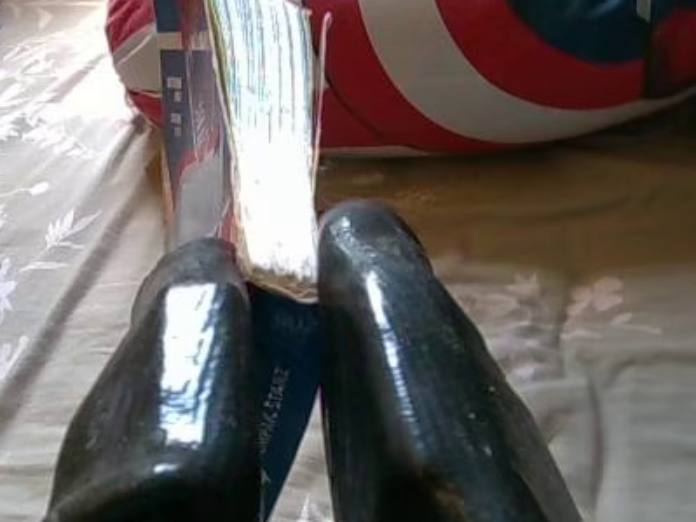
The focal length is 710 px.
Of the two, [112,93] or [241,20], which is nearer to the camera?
[241,20]

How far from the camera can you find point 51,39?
1.007m

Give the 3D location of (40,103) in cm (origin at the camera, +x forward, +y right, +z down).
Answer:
(86.8, -39.7, -20.3)

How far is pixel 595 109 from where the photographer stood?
0.607 metres

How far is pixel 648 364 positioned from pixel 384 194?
0.888 ft

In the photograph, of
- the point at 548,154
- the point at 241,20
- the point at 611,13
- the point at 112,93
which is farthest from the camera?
the point at 112,93

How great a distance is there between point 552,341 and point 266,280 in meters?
0.479

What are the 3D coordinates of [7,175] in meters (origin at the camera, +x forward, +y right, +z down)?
(0.757, -0.388, -0.098)

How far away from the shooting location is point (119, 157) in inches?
29.83

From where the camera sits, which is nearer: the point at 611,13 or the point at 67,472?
the point at 67,472

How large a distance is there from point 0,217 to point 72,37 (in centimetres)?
41.6

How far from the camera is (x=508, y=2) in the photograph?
1.833ft

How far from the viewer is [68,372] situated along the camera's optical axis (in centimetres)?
53.5

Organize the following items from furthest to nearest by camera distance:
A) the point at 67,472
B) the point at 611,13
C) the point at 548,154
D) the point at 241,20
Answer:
the point at 548,154 → the point at 611,13 → the point at 241,20 → the point at 67,472

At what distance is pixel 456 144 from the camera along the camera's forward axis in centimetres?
64.1

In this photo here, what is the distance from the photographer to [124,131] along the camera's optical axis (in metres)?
0.799

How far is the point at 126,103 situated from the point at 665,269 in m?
0.621

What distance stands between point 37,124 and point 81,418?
0.864 m

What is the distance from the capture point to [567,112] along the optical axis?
60.6cm

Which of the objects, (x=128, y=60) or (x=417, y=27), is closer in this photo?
(x=417, y=27)

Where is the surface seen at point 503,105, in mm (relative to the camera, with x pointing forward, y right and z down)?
(598, 125, -127)

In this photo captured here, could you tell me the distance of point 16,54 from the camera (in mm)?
982

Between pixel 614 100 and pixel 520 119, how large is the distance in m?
0.074
